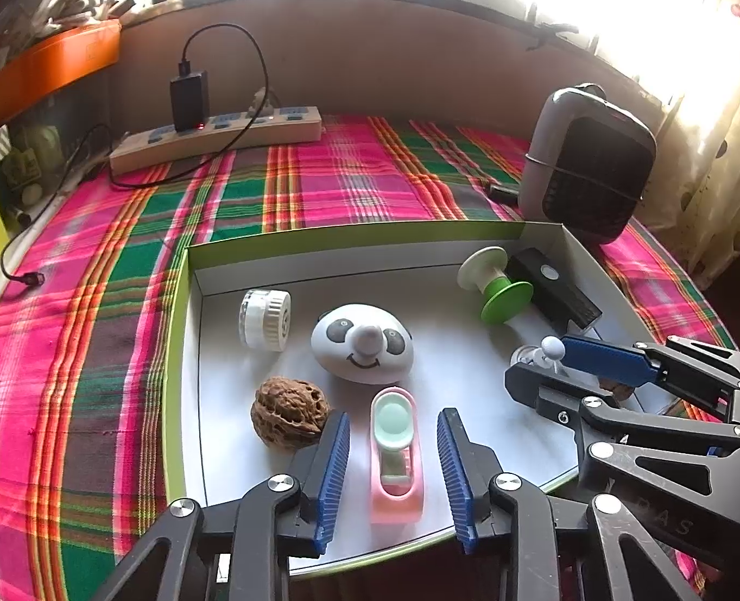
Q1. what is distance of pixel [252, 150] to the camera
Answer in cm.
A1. 31.6

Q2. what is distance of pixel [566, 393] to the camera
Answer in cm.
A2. 11.2

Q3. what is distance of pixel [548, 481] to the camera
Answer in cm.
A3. 11.7

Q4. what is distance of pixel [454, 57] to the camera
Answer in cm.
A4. 40.0

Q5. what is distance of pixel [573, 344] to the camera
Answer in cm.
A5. 15.0

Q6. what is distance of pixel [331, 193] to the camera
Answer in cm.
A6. 25.9

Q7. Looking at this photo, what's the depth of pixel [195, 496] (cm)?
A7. 9.2

